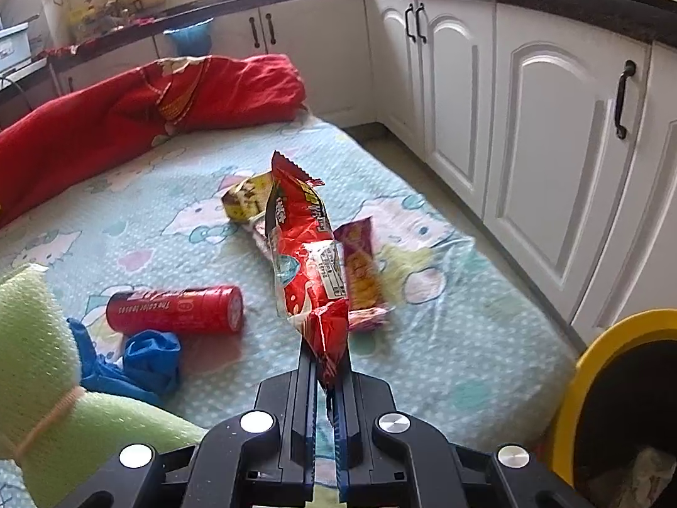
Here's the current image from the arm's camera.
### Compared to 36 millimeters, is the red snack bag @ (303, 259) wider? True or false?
false

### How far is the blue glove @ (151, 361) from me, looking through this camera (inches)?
7.6 inches

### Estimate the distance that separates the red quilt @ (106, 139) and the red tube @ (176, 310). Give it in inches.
15.2 inches

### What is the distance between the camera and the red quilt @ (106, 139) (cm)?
46.9 centimeters

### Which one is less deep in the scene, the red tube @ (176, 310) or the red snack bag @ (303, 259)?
the red snack bag

